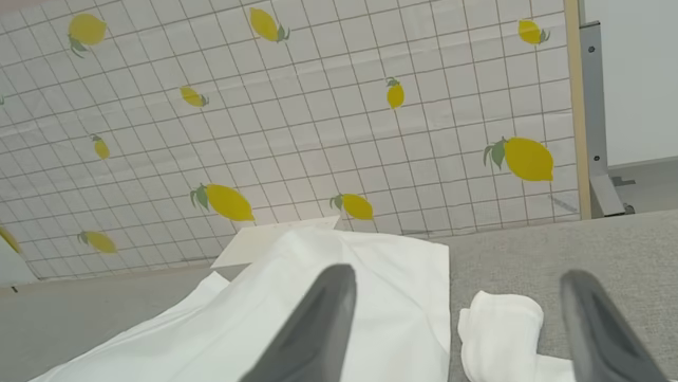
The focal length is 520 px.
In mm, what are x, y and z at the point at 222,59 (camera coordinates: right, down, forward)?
(-192, -219, 952)

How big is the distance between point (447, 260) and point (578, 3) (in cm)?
56.5

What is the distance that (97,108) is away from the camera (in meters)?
1.071

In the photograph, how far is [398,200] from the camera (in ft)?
3.228

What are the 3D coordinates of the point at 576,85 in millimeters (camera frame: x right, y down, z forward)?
(371, -169, 789)

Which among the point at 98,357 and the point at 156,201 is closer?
the point at 98,357

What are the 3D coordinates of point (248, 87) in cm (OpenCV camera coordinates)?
(-15.1, -17.7, 96.1)

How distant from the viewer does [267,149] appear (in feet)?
3.326

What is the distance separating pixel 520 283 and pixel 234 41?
721 millimetres

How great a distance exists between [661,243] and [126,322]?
43.6cm

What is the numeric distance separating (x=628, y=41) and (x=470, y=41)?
33.8cm

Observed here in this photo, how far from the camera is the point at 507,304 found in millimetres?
294

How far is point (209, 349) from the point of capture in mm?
334

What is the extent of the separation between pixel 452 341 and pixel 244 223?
84.2cm

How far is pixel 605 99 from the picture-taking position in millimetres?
959

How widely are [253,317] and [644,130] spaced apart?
36.26 inches

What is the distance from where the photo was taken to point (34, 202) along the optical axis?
1.235 metres

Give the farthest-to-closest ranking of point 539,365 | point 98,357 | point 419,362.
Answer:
point 98,357, point 419,362, point 539,365

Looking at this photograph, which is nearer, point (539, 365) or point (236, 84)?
point (539, 365)

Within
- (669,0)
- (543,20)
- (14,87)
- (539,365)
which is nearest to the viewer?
(539,365)

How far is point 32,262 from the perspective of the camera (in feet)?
4.397

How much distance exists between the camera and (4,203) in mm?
1261

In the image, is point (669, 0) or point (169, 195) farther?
point (169, 195)
